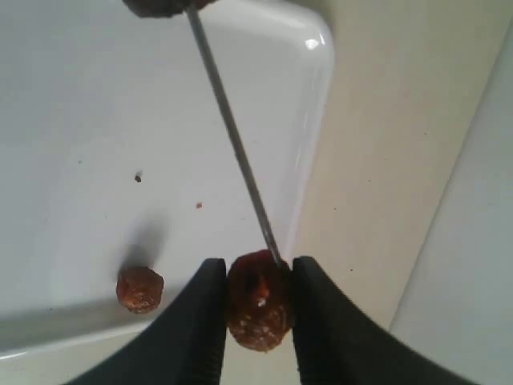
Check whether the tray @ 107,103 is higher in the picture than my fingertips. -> Yes.
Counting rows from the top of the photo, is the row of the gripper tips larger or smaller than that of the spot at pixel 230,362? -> Smaller.
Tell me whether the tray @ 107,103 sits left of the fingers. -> Yes.
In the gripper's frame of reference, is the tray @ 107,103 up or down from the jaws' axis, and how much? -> Up: 0.040 meters.
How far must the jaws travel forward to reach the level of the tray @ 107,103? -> 0.089 meters.
